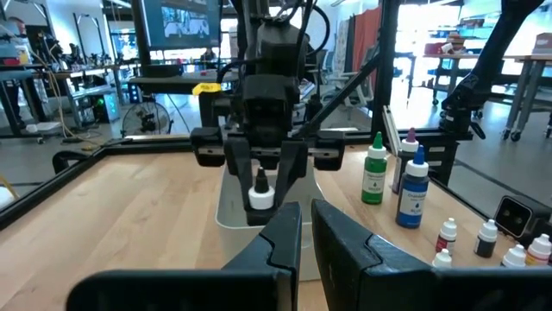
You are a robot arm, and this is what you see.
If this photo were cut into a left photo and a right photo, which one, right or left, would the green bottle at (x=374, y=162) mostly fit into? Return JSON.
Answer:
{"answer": "right"}
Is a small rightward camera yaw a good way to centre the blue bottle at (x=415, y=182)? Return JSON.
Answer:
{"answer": "yes"}
